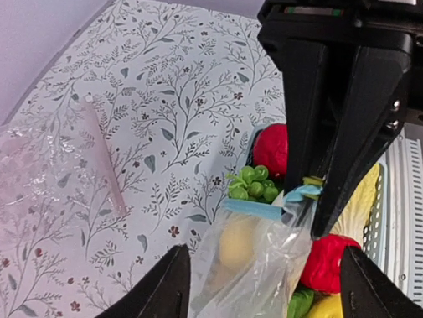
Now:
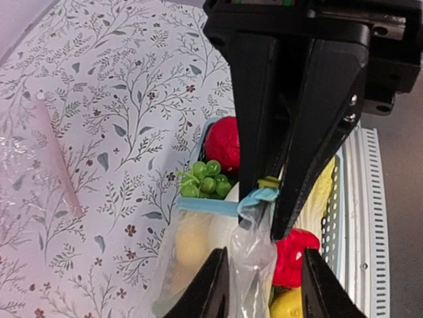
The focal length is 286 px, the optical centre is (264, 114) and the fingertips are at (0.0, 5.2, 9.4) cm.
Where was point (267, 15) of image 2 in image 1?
[318, 24]
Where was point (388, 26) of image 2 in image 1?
out of view
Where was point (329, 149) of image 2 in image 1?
[372, 153]
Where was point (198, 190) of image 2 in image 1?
[246, 193]
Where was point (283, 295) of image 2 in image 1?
[322, 301]
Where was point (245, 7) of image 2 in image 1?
[296, 16]
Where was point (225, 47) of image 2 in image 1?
[277, 53]
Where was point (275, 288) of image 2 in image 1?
[314, 294]
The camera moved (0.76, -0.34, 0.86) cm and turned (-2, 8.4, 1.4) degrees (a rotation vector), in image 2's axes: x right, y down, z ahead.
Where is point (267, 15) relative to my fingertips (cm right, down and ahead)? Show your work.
In image 1: (318, 24)
Lens distortion: too large to triangulate
Depth: about 10.9 cm
Right of the camera = (x - centre x) * depth / focal length = (267 - 264) * 10.9 / 286 = 0.1 cm
Down from the camera = (y - centre y) * depth / focal length = (15 - 114) * 10.9 / 286 = -3.8 cm
Offset = (right, down, depth) - fingertips = (0.1, -3.8, 10.9) - (0.0, 5.2, 9.4) = (0.1, -9.0, 1.5) cm
Between the fingers? no
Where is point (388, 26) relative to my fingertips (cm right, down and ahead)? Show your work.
In image 1: out of view, so can't triangulate
Depth: about 10.1 cm
Right of the camera: about 4.8 cm
Down from the camera: about -3.4 cm
Offset = (right, down, depth) - fingertips = (4.8, -3.4, 10.1) - (0.0, 5.2, 9.4) = (4.8, -8.6, 0.7) cm
Between the fingers? no
